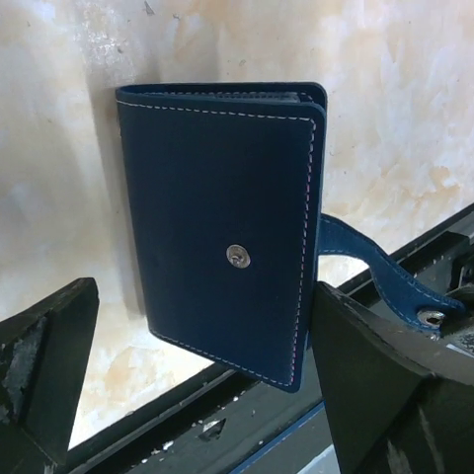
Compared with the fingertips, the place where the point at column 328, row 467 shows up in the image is lower.
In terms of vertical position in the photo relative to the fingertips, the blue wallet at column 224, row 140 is further up.
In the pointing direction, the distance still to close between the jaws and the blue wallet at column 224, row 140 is 27 millimeters.
